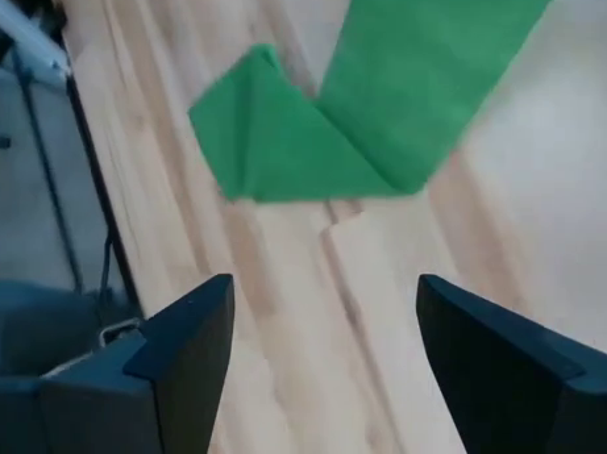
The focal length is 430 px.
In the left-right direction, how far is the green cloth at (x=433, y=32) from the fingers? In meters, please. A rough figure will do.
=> right by 0.08 meters
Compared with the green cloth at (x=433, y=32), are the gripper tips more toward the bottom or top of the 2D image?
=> bottom
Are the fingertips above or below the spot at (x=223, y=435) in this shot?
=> above
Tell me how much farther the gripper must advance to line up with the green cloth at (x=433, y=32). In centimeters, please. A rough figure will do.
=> ~19 centimeters
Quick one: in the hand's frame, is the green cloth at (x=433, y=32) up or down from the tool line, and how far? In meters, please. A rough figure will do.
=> up by 0.07 meters
